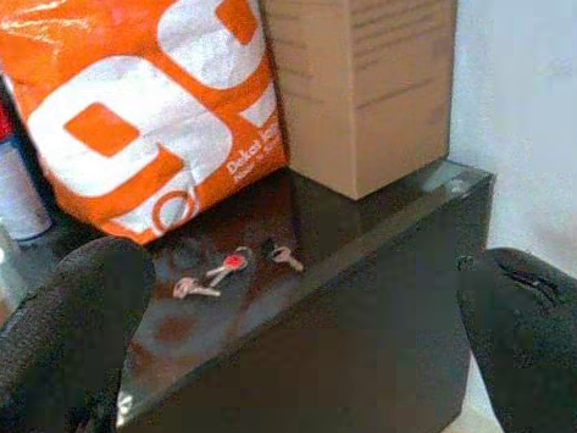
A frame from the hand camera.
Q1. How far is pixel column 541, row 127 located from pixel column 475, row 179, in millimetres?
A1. Around 95 millimetres.

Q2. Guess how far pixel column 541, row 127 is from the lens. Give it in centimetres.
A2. The depth is 58.4 centimetres.

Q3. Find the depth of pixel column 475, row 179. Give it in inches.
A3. Close to 25.2 inches.

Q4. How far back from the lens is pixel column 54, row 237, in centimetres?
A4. Looks like 63.9 centimetres.

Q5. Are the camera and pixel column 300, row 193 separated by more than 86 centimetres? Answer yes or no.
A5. No.

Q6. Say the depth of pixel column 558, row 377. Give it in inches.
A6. That's 2.8 inches.

